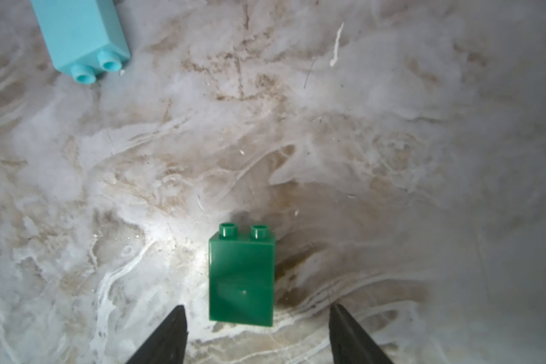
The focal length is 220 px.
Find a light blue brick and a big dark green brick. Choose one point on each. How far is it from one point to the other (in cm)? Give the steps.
Light blue brick: at (79, 25), depth ≈ 10.1 cm
Big dark green brick: at (241, 255), depth ≈ 10.0 cm
Gap across the image ≈ 12.4 cm
Depth gap = 10.1 - 10.0 = 0.1 cm
Total distance = sqrt(gap across the image^2 + depth gap^2) = sqrt(12.4^2 + 0.1^2) = 12.4 cm
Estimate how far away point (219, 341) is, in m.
0.124
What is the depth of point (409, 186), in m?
0.104
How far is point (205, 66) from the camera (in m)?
0.110
